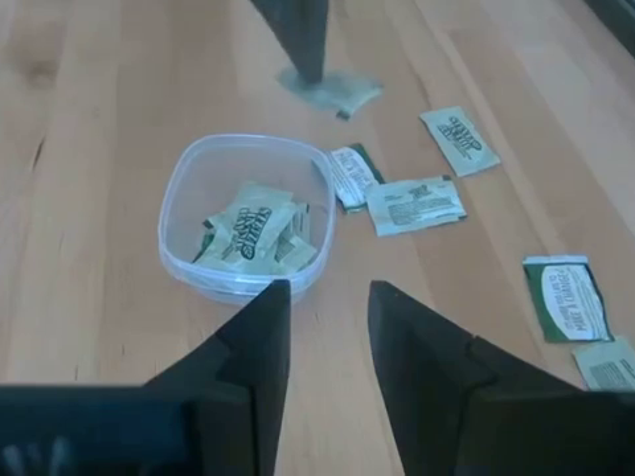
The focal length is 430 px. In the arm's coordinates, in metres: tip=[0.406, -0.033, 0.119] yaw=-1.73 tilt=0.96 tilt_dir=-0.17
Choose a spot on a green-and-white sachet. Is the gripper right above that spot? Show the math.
Green-and-white sachet: at (561, 282)
Going straight down, the gripper lands at: (308, 416)
Gap right in the picture ≈ 0.150 m
Gap up in the picture ≈ 0.073 m
Picture right, in the arm's axes = (cos(yaw), sin(yaw)) = (cos(-1.73), sin(-1.73)) = (-0.159, -0.987)
Picture up, in the arm's axes = (-sin(yaw), cos(yaw)) = (0.987, -0.159)
Move = gap right × picture right + gap up × picture up = 0.150 × (-0.159, -0.987) + 0.073 × (0.987, -0.159) = (0.048, -0.160) m
Goal = tip + move = (0.406, -0.033) + (0.048, -0.160) = (0.454, -0.193) m
Length of the move = √(0.048² + (-0.160)²) = 0.167 m
Lined up (within 0.02 m)? 0.167 ≥ 0.02, so no
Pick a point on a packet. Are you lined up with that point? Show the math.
Packet: at (412, 205)
Going straight down, the gripper lands at: (308, 416)
Gap right in the picture ≈ 0.069 m
Gap up in the picture ≈ 0.127 m
Picture right, in the arm's axes = (cos(yaw), sin(yaw)) = (cos(-1.73), sin(-1.73)) = (-0.159, -0.987)
Picture up, in the arm's axes = (-sin(yaw), cos(yaw)) = (0.987, -0.159)
Move = gap right × picture right + gap up × picture up = 0.069 × (-0.159, -0.987) + 0.127 × (0.987, -0.159) = (0.114, -0.088) m
Goal = tip + move = (0.406, -0.033) + (0.114, -0.088) = (0.520, -0.121) m
Length of the move = √(0.114² + (-0.088)²) = 0.144 m
Lined up (within 0.02 m)? 0.144 ≥ 0.02, so no
